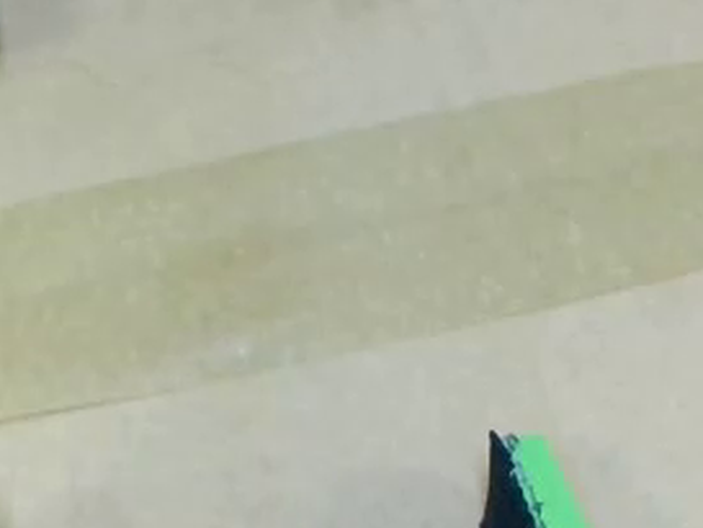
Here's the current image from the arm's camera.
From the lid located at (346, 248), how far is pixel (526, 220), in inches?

around 1.4 in

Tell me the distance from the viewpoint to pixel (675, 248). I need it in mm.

around 178 mm

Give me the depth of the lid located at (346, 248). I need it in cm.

around 17.9 cm

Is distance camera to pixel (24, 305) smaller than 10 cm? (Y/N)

N

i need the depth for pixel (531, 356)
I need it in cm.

around 16.6 cm

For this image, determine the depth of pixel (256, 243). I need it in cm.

around 17.9 cm

